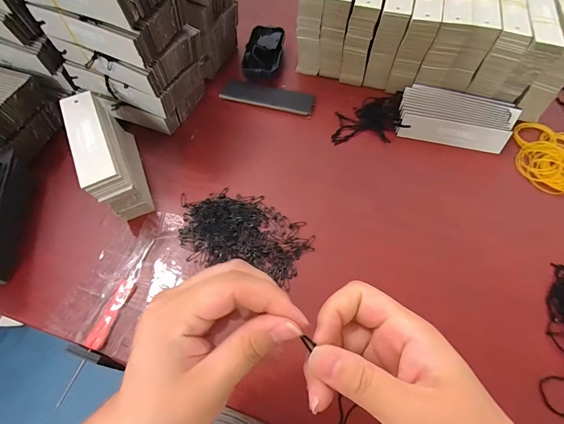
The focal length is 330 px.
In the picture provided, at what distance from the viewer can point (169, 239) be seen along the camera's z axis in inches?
13.89

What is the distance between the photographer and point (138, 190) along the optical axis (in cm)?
32.7

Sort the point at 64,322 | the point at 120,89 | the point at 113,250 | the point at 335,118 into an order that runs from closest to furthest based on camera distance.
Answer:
the point at 64,322 < the point at 113,250 < the point at 120,89 < the point at 335,118

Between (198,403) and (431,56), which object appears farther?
(431,56)

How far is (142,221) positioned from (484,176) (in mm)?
405

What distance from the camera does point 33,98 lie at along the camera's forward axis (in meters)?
0.38

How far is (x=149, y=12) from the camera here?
0.30 m

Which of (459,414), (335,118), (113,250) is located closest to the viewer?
(459,414)

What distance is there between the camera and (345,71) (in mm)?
471

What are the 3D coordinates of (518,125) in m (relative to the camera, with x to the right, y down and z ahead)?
(0.313, -0.114, 0.439)

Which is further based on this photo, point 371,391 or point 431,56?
point 431,56

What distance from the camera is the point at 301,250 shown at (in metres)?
0.34

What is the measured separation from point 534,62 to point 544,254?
0.726ft

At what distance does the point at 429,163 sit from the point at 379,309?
29.5cm

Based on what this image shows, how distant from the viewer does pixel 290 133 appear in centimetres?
42.8

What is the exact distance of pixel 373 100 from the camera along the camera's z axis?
0.46 meters

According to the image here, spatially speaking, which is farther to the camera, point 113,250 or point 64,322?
point 113,250

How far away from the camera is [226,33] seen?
1.583ft

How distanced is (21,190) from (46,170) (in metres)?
0.05

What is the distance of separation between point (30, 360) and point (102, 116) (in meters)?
1.13

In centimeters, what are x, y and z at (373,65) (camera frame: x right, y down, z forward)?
(12.5, -19.9, 45.2)

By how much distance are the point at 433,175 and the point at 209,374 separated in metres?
0.36

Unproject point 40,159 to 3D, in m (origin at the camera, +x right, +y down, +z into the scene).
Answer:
(-0.288, -0.062, 0.395)
